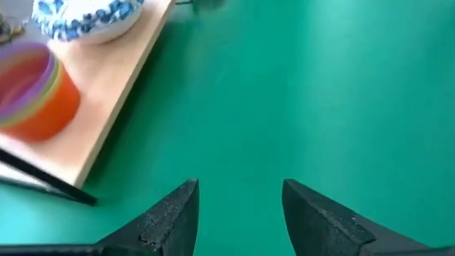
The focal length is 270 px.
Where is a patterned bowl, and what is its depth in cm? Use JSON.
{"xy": [86, 17], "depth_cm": 33.8}
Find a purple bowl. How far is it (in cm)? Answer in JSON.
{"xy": [20, 52], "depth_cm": 32.1}
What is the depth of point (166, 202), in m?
0.082
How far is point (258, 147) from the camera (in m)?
0.312
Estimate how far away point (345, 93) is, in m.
0.323
